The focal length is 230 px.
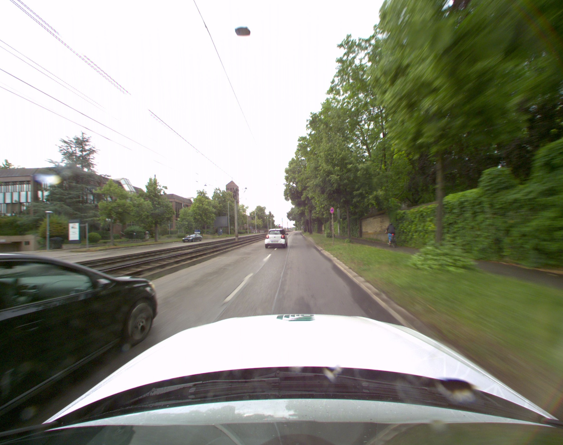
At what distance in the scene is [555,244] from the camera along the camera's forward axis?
5.60 metres

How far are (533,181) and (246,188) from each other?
28.4 metres

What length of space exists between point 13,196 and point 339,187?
49.6 meters

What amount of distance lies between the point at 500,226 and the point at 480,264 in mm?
1532

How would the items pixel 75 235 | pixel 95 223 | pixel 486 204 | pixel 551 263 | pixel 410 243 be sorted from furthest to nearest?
pixel 95 223, pixel 75 235, pixel 410 243, pixel 486 204, pixel 551 263

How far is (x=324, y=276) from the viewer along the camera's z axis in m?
7.12

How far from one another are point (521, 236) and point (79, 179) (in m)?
49.9

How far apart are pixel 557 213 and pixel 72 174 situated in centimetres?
4671

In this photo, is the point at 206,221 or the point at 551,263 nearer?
the point at 551,263

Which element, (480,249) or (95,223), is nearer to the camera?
(480,249)

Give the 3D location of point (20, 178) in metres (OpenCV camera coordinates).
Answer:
(-39.47, -6.55, 36.78)

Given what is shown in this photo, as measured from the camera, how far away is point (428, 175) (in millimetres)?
16735

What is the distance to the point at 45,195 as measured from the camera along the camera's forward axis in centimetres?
3658

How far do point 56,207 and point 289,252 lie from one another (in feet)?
109

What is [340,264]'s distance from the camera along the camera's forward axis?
29.1 ft

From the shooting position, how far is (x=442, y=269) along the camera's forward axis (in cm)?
584

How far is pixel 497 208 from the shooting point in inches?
310

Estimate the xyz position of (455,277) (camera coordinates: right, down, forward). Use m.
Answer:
(4.09, 1.27, 5.14)

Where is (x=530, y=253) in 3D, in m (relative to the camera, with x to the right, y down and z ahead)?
(7.49, 0.92, 6.47)

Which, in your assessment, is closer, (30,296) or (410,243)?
(30,296)

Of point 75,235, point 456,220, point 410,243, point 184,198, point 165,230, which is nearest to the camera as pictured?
point 456,220

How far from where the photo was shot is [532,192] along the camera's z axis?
650cm

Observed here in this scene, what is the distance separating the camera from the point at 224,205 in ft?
245
